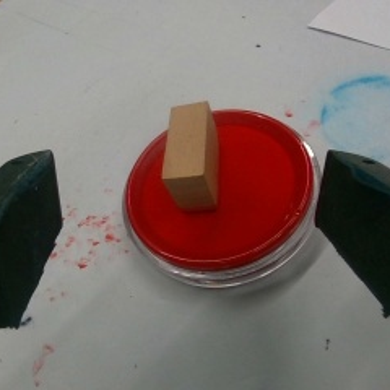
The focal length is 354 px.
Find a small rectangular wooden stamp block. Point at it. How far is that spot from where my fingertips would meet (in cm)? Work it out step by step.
Where the fingertips would meet: at (186, 180), depth: about 10.8 cm
Small rectangular wooden stamp block: at (192, 155), depth: about 12.1 cm
Forward = object depth - fingertip depth = 12.1 - 10.8 = 1.3 cm
Right of the fingertips: about 0.3 cm
Down from the fingertips: about -0.9 cm
Total distance = sqrt(forward^2 + right^2 + down^2) = sqrt(1.3^2 + 0.3^2 + (-0.9)^2) = 1.6 cm
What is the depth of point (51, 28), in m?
0.30
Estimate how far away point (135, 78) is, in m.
0.22
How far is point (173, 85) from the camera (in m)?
0.21
